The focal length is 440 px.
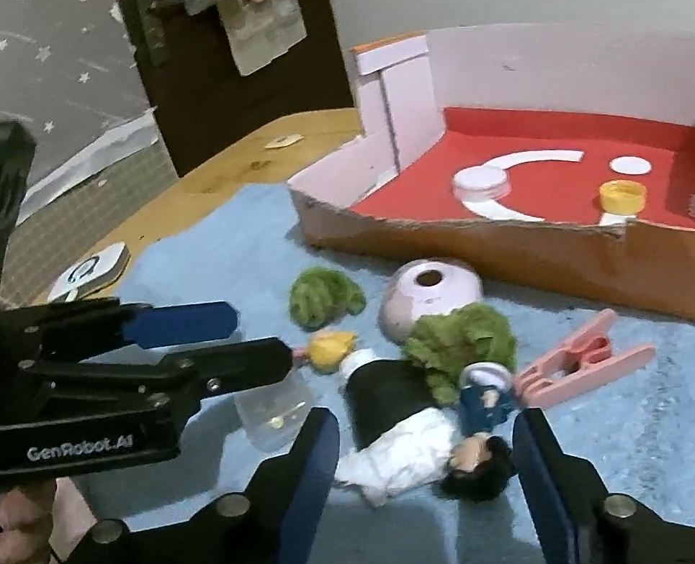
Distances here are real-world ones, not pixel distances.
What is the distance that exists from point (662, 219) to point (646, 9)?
112.8cm

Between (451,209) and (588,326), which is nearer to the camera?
(588,326)

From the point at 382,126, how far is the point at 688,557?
1.139 ft

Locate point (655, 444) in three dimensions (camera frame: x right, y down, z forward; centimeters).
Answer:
(11.1, 6.0, 12.6)

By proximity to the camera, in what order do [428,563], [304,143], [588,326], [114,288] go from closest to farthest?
[428,563] < [588,326] < [114,288] < [304,143]

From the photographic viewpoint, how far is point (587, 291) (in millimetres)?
188

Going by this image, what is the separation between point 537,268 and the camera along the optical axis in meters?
0.193

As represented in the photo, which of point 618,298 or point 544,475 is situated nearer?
point 544,475

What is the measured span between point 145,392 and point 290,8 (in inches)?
60.86

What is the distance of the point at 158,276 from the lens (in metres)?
0.336

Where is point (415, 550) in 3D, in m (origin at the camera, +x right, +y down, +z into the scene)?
(0.020, 0.091, 0.129)

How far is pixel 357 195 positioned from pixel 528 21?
3.848ft

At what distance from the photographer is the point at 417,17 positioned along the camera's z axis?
131.6 cm

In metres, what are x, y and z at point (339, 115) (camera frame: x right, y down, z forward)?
(-0.017, -0.239, 0.609)

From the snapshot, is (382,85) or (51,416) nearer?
(51,416)

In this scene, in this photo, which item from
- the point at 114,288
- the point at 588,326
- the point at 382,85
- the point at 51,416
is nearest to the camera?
the point at 51,416

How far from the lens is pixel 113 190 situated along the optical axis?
993 millimetres

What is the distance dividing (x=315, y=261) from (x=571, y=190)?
183mm

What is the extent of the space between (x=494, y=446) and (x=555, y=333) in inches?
2.98

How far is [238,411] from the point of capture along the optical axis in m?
0.194

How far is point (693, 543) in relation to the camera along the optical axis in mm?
53

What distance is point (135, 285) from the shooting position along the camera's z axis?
1.110 ft

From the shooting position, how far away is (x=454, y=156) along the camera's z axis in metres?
0.366
